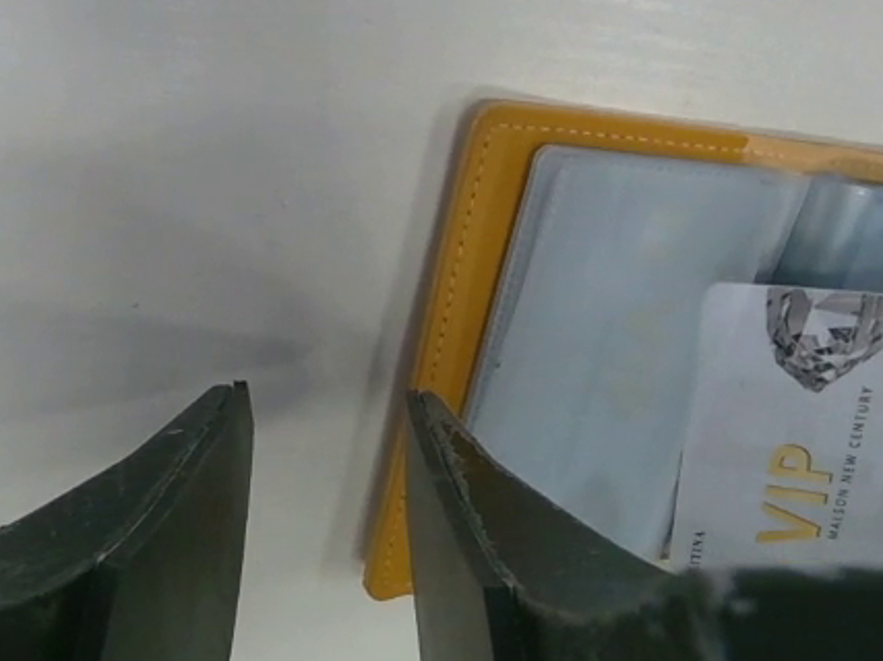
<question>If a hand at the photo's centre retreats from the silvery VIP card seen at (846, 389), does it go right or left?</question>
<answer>left</answer>
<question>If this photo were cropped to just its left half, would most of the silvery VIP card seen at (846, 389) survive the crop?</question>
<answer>no</answer>
